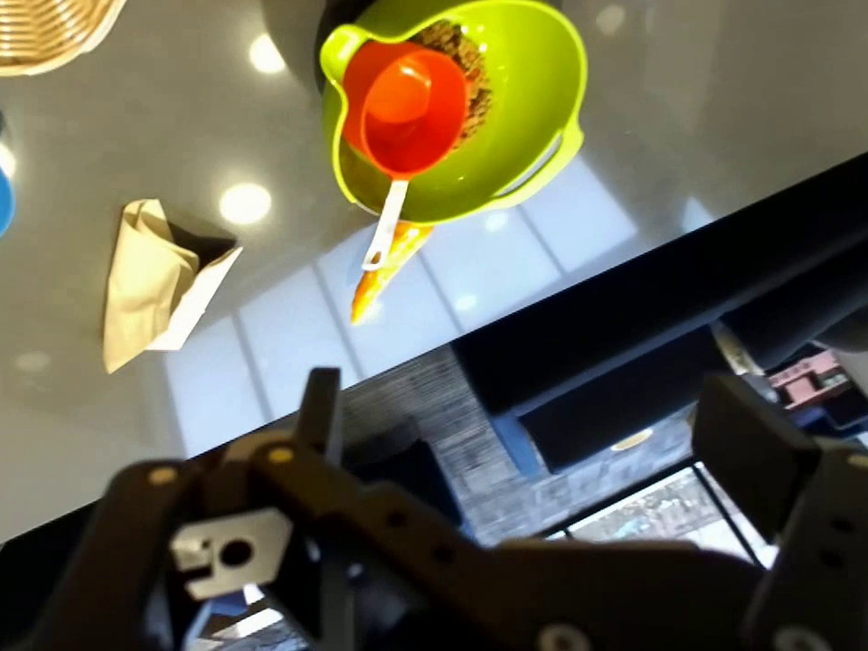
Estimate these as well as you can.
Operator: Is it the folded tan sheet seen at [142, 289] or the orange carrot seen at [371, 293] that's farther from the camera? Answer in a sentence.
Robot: For the folded tan sheet seen at [142, 289] versus the orange carrot seen at [371, 293], the deeper object is the orange carrot.
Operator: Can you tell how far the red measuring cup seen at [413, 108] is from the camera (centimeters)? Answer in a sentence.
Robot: Looking through the camera, the red measuring cup seen at [413, 108] is about 49.1cm away.
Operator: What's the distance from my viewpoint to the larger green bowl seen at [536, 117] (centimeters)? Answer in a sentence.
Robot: From where the picture was taken, the larger green bowl seen at [536, 117] is about 50.9cm away.
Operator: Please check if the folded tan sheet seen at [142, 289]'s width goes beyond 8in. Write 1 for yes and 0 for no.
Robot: 0
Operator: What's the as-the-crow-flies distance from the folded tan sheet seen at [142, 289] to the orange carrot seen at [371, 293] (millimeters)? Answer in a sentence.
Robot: Between the folded tan sheet seen at [142, 289] and the orange carrot seen at [371, 293], the distance is 212mm.
